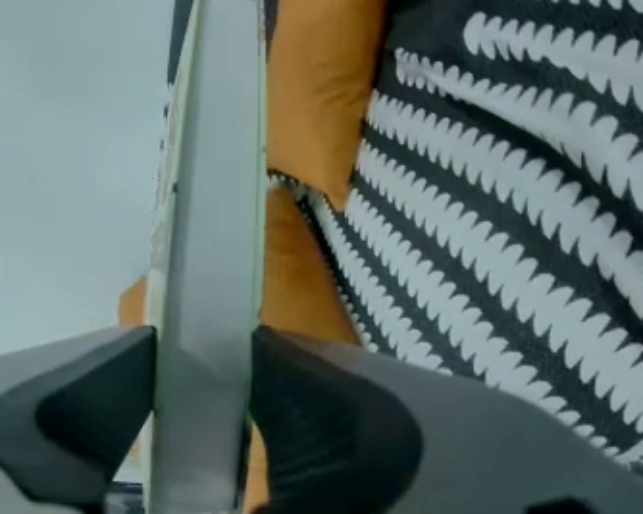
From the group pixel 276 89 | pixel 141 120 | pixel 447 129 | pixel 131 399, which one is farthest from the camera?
pixel 141 120

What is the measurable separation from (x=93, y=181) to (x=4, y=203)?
0.25 m

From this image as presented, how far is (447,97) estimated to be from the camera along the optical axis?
28.3 cm

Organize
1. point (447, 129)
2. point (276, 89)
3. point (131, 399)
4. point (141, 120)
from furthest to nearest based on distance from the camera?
point (141, 120)
point (276, 89)
point (447, 129)
point (131, 399)

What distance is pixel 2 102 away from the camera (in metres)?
0.28

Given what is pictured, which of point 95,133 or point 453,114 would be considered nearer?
point 453,114

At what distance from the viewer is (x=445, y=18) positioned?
0.820ft

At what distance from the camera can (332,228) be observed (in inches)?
19.01

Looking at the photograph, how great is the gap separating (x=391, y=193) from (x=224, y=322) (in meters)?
0.28

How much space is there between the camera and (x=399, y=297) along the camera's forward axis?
1.088 feet

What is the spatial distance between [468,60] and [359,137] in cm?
17.9

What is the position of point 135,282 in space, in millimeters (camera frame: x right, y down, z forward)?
(-473, 86, 667)

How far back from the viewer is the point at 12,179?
0.38m

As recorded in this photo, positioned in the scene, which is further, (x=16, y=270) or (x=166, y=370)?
(x=16, y=270)

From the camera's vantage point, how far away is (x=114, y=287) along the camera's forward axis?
66.4cm

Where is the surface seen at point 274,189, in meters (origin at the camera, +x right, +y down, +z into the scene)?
(-0.085, -0.126, 0.542)

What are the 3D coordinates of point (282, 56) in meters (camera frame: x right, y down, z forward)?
(-0.038, -0.278, 0.351)

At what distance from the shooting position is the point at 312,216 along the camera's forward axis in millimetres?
535

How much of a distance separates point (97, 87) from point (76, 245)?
400mm

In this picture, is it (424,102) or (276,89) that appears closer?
(424,102)

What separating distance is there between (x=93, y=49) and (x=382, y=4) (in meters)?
0.50

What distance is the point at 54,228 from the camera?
1.619ft

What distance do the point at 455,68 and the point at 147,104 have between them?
51.2 cm
